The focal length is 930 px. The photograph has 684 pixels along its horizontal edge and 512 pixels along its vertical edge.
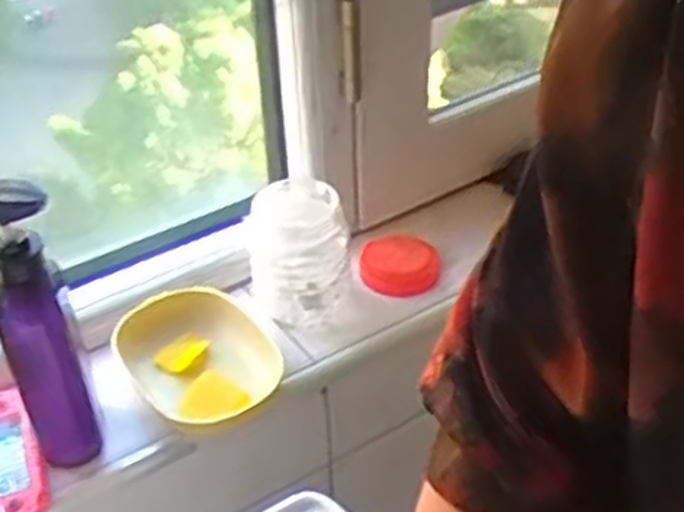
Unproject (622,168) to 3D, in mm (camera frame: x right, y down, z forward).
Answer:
(88, -28, 298)

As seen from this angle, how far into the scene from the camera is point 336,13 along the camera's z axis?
29.65 inches

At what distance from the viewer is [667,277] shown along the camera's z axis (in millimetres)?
273

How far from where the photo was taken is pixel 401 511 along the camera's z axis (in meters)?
0.881

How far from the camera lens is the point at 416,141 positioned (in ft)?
2.859

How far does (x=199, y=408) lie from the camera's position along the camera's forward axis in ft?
2.355

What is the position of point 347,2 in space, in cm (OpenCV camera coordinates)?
(0.5, -20.6, 75.2)

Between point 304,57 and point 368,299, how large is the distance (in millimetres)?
220

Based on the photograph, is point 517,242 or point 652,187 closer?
point 652,187

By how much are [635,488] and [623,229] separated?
0.274ft

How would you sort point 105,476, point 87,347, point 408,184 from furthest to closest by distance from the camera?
1. point 408,184
2. point 87,347
3. point 105,476

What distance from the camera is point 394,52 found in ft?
2.650

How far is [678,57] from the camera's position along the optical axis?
0.818ft

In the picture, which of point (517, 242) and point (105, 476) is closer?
point (517, 242)

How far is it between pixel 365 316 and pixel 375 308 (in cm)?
1.6

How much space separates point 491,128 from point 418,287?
7.91 inches

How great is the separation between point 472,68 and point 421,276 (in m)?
0.208

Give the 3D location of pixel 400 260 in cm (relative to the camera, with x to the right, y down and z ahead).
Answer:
(5.1, 0.4, 83.1)

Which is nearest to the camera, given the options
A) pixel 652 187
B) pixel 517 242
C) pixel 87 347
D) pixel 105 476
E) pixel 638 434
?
pixel 652 187

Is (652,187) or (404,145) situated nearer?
(652,187)

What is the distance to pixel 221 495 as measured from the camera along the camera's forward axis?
760 mm

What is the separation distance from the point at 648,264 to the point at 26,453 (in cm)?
52.5

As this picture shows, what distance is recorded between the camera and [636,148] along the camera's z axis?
0.294 metres
